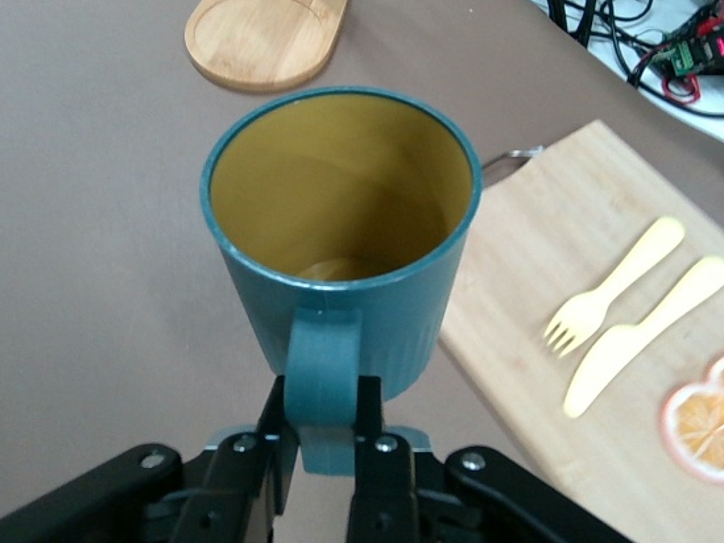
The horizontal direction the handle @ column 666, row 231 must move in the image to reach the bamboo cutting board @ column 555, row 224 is left.
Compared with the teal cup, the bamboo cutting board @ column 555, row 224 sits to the right in the photo.
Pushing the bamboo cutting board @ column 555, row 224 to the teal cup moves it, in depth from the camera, closer
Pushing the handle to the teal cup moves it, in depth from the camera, closer
